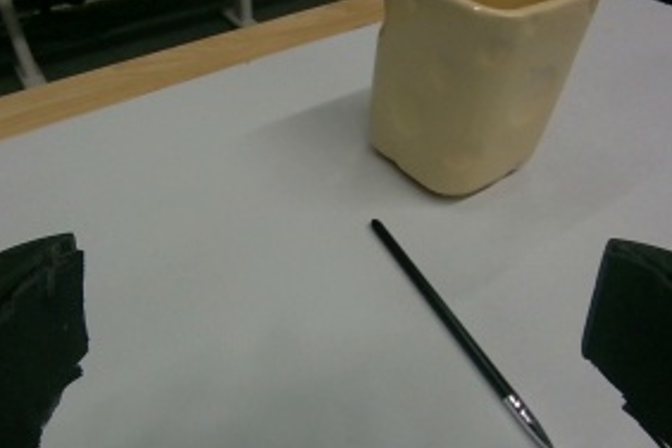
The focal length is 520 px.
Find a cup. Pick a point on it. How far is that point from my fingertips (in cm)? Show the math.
Where the fingertips would meet: at (329, 273), depth ≈ 11.4 cm
Cup: at (487, 10), depth ≈ 22.1 cm
Ahead = object depth - fingertip depth = 22.1 - 11.4 = 10.7 cm
Right of the fingertips ≈ 7.7 cm
Down from the fingertips ≈ -10.6 cm
Total distance = √(ahead² + right² + down²) = √(10.7² + 7.7² + (-10.6)²) = 16.9 cm
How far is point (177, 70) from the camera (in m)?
0.450
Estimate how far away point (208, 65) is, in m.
0.455
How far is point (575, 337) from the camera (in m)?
0.237
